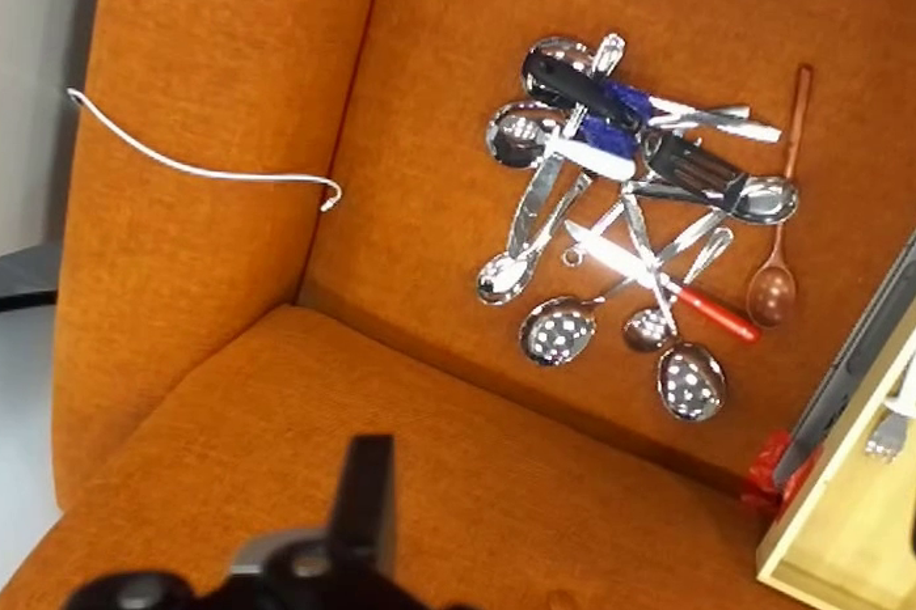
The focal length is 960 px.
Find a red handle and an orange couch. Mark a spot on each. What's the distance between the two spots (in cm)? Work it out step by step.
Red handle: at (708, 306), depth ≈ 92.6 cm
Orange couch: at (329, 8), depth ≈ 86.2 cm
Difference across the image ≈ 44.2 cm
Depth difference = 92.6 - 86.2 = 6.4 cm
Straight-line distance = sqrt(difference across the image^2 + depth difference^2) = sqrt(44.2^2 + 6.4^2) = 44.7 cm
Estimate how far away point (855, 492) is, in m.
0.84
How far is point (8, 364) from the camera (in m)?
1.06
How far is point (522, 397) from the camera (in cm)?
101.6
